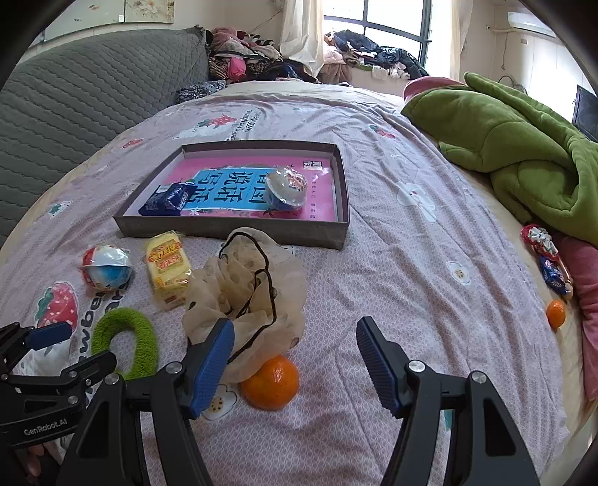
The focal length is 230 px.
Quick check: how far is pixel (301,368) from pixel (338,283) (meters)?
0.086
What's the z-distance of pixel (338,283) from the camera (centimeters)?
21.0
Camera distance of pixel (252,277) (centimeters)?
15.8
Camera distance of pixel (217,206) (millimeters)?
281
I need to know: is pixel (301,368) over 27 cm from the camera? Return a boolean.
False
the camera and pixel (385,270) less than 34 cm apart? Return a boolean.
True
